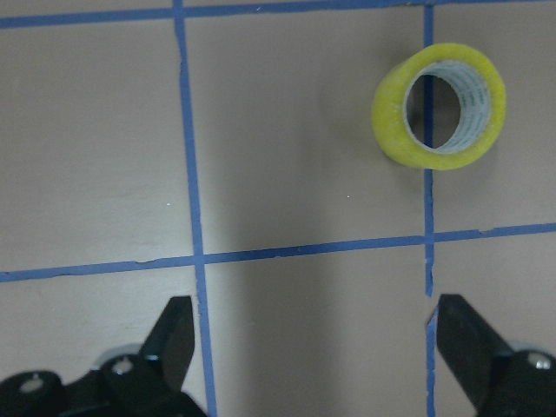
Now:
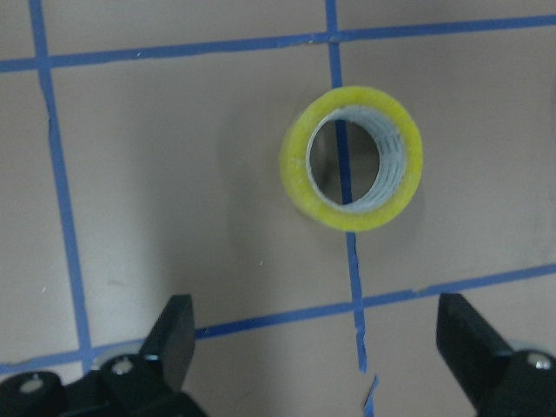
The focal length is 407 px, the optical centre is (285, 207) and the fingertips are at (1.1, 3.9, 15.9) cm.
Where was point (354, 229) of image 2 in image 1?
[439, 168]
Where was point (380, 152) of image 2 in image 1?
[463, 106]
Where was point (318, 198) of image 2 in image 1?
[411, 139]
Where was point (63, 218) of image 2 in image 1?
[187, 146]
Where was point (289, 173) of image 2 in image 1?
[388, 115]
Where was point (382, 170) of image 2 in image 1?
[464, 121]
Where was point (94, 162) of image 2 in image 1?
[215, 99]
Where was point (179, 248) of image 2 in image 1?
[279, 178]
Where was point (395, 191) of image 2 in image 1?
[478, 138]
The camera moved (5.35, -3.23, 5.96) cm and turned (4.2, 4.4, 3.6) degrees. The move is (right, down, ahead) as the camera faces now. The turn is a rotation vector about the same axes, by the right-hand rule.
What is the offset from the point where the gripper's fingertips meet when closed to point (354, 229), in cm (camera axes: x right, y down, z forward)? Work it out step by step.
Match in image 1: (439, 168)
Lens distortion: small
Corrected for the turn = (439, 168) rotated by (-4.2, -4.4, -3.6) degrees = (402, 190)
Shift in x = 402 - 354 = 48 px
Pixels from centre = 402 - 285 = 117 px
Depth = (focal length · move right - pixels from centre · move ahead) / shift = (407 · 5.35 - 117 · 5.96) / 48 = (2177.45 - 697.32) / 48 = 1480.13 / 48 = 30.8 cm
Right of the camera = (x - centre x) · depth / focal length = (354 - 285) · 30.8 / 407 = 5.2 cm
Down from the camera = (y - centre y) · depth / focal length = (229 - 207) · 30.8 / 407 = 1.7 cm
From the fingertips = (right, down, depth) - fingertips = (5.2, 1.7, 30.8) - (1.1, 3.9, 15.9) = (4.1, -2.2, 14.9) cm
Between the fingers? no
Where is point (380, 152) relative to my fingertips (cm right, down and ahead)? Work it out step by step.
Match in image 1: (463, 106)
Lens distortion: small
Corrected for the turn = (463, 106) rotated by (-4.2, -4.4, -3.6) degrees = (419, 130)
Shift in x = 419 - 380 = 39 px
Pixels from centre = 419 - 285 = 134 px
Depth = (focal length · move right - pixels from centre · move ahead) / shift = (407 · 5.35 - 134 · 5.96) / 39 = (2177.45 - 798.64) / 39 = 1378.81 / 39 = 35.4 cm
Right of the camera = (x - centre x) · depth / focal length = (380 - 285) · 35.4 / 407 = 8.3 cm
Down from the camera = (y - centre y) · depth / focal length = (152 - 207) · 35.4 / 407 = -4.8 cm
From the fingertips = (right, down, depth) - fingertips = (8.3, -4.8, 35.4) - (1.1, 3.9, 15.9) = (7.2, -8.7, 19.5) cm
Between the fingers? no
